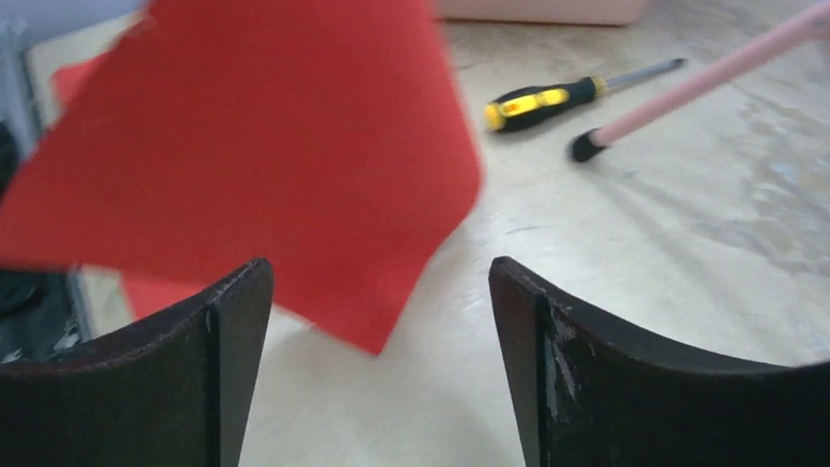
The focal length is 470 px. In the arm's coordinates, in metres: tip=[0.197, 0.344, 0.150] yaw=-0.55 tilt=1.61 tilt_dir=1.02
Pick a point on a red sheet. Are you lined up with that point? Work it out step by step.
Red sheet: at (259, 138)
Where the gripper would land if lowered straight down: (402, 408)
Offset right in the image ~ -0.048 m
Offset up in the image ~ 0.057 m
Image right, in the arm's axes = (cos(yaw), sin(yaw)) = (cos(-0.55), sin(-0.55)) = (0.853, -0.523)
Image up, in the arm's axes = (-sin(yaw), cos(yaw)) = (0.523, 0.853)
Move = offset right * image right + offset up * image up = -0.048 * (0.853, -0.523) + 0.057 * (0.523, 0.853) = (-0.011, 0.074) m
New position = tip + move = (0.197, 0.344) + (-0.011, 0.074) = (0.186, 0.418) m
Length of the move = sqrt((-0.011)**2 + 0.074**2) = 0.075 m
Lined up (within 0.02 m)? 0.075 >= 0.02, so no
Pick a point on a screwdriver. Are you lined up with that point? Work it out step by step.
Screwdriver: at (529, 104)
Where the gripper would land if lowered straight down: (402, 408)
Offset right in the image ~ 0.103 m
Offset up in the image ~ 0.209 m
Image right, in the arm's axes = (cos(yaw), sin(yaw)) = (cos(-0.55), sin(-0.55)) = (0.853, -0.523)
Image up, in the arm's axes = (-sin(yaw), cos(yaw)) = (0.523, 0.853)
Move = offset right * image right + offset up * image up = 0.103 * (0.853, -0.523) + 0.209 * (0.523, 0.853) = (0.197, 0.124) m
New position = tip + move = (0.197, 0.344) + (0.197, 0.124) = (0.394, 0.468) m
Length of the move = sqrt(0.197**2 + 0.124**2) = 0.233 m
Lined up (within 0.02 m)? 0.233 >= 0.02, so no
